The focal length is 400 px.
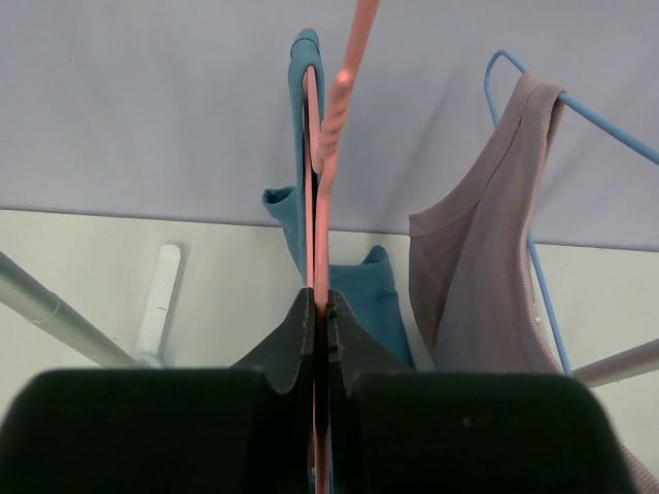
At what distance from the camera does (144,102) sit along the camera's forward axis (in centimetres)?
41.5

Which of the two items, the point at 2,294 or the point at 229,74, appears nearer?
the point at 2,294

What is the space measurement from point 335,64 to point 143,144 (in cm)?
25.1

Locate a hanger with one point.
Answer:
[314,206]

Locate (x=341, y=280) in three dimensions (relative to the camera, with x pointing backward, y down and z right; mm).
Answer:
(-561, 41, 14)

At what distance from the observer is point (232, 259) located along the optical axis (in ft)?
1.930

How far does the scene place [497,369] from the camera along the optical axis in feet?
0.949

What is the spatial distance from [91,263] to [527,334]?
569 mm

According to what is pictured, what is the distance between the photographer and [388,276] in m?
0.577

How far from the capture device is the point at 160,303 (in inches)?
20.81

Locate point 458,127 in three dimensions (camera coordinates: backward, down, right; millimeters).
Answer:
(-433, -134, 138)

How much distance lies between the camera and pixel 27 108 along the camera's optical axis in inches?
16.79

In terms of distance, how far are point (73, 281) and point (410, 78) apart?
51.0 centimetres

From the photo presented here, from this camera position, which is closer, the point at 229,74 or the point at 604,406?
the point at 229,74

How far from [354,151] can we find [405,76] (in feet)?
0.371

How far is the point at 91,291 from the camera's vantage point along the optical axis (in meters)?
0.548

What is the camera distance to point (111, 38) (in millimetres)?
354

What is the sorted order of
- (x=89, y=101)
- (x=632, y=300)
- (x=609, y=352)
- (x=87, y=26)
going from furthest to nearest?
(x=632, y=300)
(x=609, y=352)
(x=89, y=101)
(x=87, y=26)
